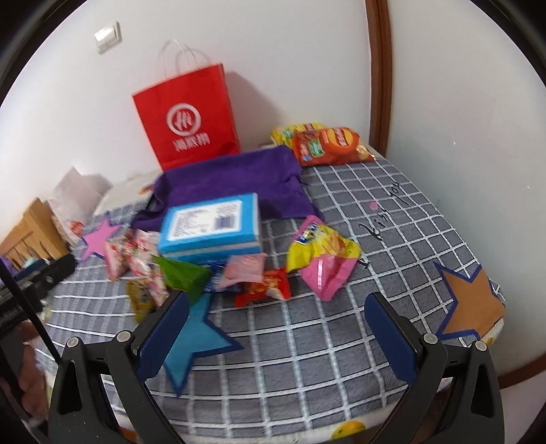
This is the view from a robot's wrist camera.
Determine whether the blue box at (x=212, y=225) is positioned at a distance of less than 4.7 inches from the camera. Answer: No
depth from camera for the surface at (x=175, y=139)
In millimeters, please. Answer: 454
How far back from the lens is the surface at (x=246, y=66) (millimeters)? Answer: 446
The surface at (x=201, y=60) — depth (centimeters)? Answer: 40.4
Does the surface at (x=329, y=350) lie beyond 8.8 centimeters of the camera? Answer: Yes
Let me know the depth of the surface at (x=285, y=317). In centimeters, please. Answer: 24.1
